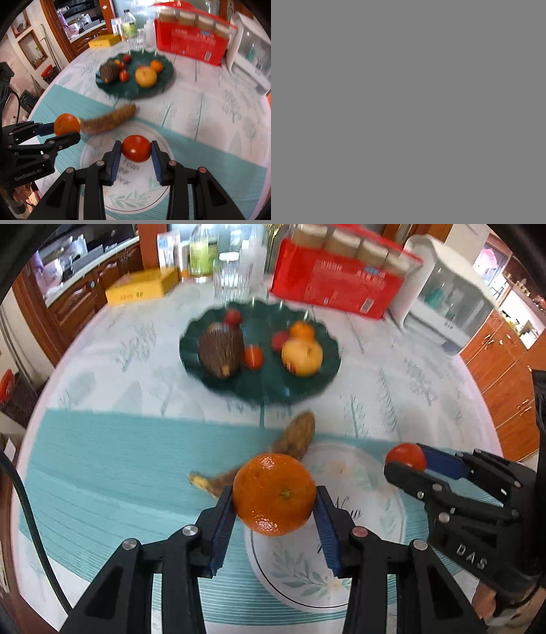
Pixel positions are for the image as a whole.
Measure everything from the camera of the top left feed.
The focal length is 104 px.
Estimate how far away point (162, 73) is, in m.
0.281
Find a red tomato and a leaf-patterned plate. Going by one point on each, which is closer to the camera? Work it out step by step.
Red tomato: at (136, 148), depth ≈ 10.5 cm
Leaf-patterned plate: at (135, 201), depth ≈ 14.9 cm
Depths: 10.5 < 14.9
Closer: red tomato
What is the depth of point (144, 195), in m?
0.155
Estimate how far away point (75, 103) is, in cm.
28.6
